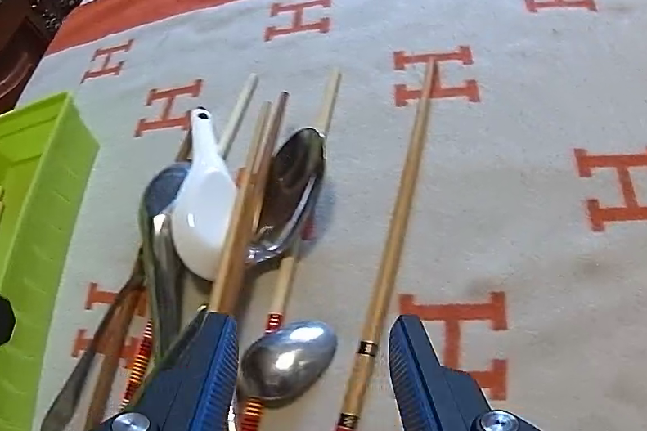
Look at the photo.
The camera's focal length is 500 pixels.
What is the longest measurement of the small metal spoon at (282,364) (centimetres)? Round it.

around 5 centimetres

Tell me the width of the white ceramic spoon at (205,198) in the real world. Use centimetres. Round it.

around 3 centimetres

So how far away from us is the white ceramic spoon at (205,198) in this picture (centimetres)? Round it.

around 24 centimetres

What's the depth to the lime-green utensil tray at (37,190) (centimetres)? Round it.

around 27 centimetres

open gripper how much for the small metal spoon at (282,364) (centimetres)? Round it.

around 3 centimetres

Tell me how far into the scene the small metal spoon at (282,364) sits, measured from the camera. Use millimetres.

around 205 millimetres

